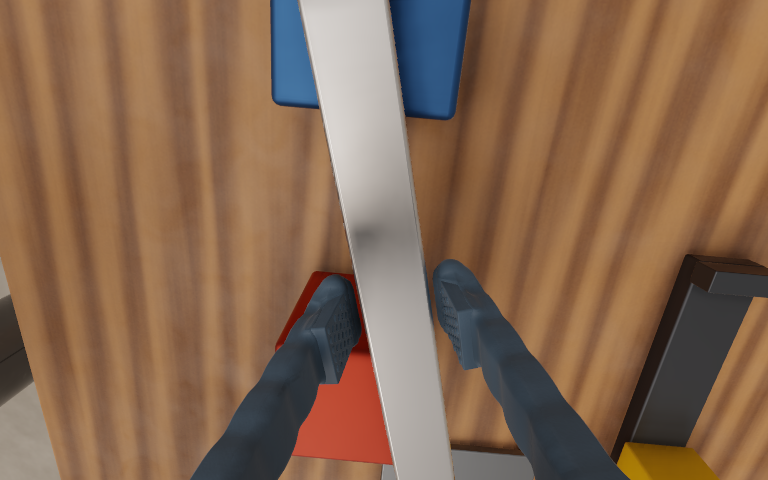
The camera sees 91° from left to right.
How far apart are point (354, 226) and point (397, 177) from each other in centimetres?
2.5

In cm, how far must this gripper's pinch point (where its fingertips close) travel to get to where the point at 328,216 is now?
12.5

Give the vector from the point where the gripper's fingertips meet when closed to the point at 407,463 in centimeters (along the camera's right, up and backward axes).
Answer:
(0.6, -8.3, -1.5)

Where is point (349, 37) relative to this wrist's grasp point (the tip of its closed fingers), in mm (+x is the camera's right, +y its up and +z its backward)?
(-17, 96, 47)

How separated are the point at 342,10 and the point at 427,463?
0.659 ft

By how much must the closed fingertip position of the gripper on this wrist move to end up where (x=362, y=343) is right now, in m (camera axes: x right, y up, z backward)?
(-0.017, -0.029, -0.035)

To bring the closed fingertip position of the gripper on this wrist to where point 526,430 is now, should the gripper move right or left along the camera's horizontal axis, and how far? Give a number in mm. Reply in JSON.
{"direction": "right", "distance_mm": 30}

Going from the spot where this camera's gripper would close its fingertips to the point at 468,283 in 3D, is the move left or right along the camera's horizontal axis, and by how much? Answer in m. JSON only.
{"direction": "right", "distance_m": 0.028}

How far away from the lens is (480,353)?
0.424 feet

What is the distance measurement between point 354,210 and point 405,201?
2.0 cm

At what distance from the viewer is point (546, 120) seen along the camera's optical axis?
0.835 ft

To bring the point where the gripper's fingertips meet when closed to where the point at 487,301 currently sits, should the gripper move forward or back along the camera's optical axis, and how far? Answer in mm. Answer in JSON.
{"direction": "back", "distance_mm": 36}

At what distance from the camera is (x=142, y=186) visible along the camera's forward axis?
279 mm

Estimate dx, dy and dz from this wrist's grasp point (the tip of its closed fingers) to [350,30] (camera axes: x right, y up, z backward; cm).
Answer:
(-1.7, 9.8, 4.8)

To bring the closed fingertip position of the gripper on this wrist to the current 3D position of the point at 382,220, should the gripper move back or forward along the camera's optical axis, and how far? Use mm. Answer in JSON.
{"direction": "back", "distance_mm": 26}

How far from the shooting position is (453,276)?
156 millimetres

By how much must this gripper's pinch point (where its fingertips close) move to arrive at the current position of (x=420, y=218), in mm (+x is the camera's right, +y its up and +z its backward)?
(21, 44, -105)

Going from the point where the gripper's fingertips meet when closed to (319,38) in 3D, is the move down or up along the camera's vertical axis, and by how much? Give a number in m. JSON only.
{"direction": "up", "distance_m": 0.095}

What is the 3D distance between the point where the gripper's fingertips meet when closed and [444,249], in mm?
121

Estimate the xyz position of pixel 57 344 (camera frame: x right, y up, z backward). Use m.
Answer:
(-0.281, -0.090, -0.328)
